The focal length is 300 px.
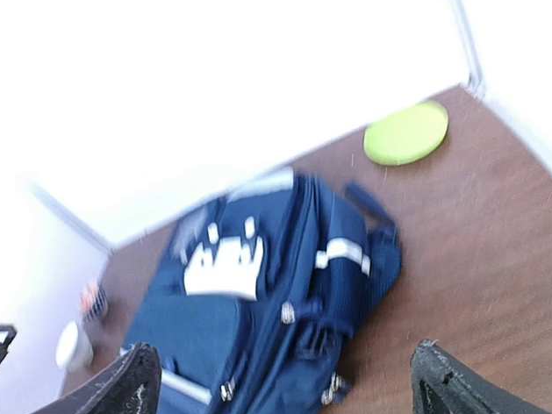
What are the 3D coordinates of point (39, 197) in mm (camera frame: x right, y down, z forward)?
(-786, -29, 774)

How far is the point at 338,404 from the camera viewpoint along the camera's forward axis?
26.3cm

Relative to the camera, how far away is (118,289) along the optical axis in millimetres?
707

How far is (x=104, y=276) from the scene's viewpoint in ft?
2.690

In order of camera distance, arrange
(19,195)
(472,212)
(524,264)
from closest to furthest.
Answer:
(524,264) → (472,212) → (19,195)

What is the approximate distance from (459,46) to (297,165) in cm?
42.5

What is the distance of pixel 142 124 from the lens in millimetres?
617

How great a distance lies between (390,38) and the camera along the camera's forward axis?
46.4cm

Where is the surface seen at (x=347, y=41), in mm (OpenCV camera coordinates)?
(130, -304, 480)

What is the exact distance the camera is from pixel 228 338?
24.1 centimetres

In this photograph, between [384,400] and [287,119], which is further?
[287,119]

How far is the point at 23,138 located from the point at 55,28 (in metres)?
0.375

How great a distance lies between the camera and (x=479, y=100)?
430 mm

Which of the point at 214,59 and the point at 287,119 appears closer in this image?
the point at 214,59

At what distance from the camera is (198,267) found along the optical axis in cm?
35.1

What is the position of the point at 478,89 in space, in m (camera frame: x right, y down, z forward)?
(0.409, -0.238, 0.471)

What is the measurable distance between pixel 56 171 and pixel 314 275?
2.742 ft

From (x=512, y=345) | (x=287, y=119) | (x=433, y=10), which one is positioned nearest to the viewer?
(x=512, y=345)

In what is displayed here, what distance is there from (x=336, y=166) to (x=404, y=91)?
0.216 m

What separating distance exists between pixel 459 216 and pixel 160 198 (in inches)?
27.59

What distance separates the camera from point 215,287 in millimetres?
308

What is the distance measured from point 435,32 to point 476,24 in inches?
3.31

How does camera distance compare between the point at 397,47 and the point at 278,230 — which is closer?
the point at 278,230
